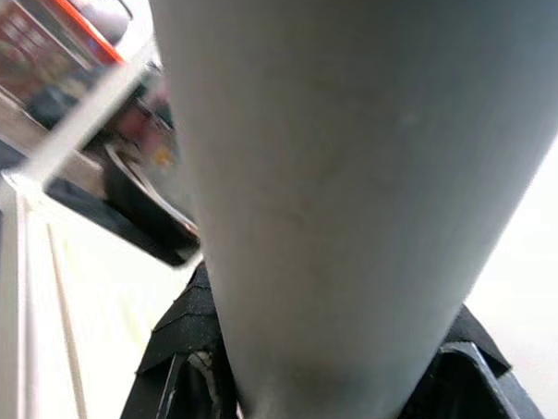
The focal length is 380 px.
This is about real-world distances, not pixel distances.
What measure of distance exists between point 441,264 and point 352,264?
1.2 cm

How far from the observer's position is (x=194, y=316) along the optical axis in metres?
0.068

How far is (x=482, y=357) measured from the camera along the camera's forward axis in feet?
0.217

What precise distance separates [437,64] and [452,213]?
17 millimetres

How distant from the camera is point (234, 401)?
6.9 centimetres

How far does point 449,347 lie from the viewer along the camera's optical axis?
0.213 ft

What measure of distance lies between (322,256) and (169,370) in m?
0.033

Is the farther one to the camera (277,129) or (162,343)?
(162,343)

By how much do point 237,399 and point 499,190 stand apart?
5.6cm

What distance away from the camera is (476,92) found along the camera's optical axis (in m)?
0.036

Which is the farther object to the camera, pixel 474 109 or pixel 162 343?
pixel 162 343

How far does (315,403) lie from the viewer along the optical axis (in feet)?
0.192

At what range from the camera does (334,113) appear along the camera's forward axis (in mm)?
38

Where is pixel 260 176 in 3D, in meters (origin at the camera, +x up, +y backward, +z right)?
(0.004, -0.043, -0.002)

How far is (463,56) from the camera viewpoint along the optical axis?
0.035 metres

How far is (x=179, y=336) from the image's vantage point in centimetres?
6.5

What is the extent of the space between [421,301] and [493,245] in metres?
0.013

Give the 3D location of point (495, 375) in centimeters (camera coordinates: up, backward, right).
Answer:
(-2.8, -6.4, 3.7)

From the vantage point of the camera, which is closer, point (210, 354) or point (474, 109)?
point (474, 109)

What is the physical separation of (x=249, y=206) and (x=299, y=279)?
0.012 m

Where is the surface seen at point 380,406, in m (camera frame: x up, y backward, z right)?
(-0.032, -0.061, 0.016)
